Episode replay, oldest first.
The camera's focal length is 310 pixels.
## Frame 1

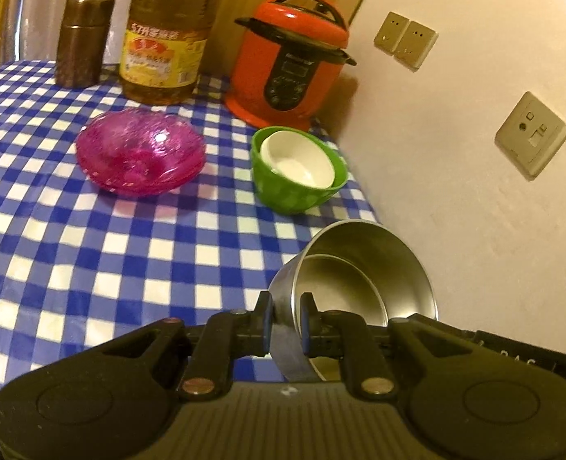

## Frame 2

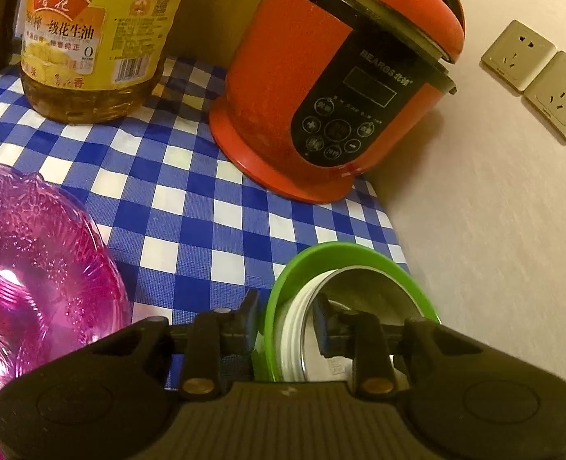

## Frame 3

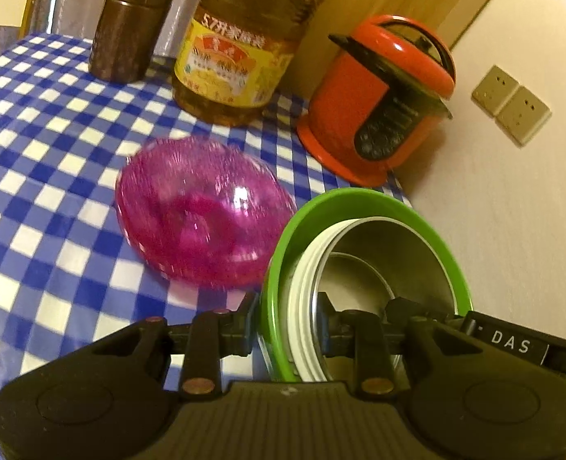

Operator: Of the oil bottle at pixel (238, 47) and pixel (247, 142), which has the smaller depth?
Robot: oil bottle at pixel (238, 47)
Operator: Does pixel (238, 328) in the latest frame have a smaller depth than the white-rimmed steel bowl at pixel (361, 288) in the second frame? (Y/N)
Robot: Y
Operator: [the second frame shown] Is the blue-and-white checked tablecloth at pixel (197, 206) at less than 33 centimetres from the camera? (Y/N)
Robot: Y
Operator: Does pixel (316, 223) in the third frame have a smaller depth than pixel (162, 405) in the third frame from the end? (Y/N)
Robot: N
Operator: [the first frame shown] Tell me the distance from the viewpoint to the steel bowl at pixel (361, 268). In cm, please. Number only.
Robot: 21.0
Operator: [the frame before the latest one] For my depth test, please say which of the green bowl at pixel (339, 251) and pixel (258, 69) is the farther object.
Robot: pixel (258, 69)
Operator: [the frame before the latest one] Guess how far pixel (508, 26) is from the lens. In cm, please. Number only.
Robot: 24.5
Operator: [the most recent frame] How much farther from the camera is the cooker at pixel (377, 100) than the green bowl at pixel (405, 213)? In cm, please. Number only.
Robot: 21.7
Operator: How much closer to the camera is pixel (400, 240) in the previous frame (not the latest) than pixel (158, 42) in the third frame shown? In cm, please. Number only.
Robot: 9.0
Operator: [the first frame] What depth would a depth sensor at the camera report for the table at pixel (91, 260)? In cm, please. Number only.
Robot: 28.2
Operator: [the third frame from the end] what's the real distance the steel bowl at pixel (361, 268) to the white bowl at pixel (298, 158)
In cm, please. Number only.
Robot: 30.4
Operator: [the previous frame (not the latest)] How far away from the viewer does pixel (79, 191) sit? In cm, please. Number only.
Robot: 20.4
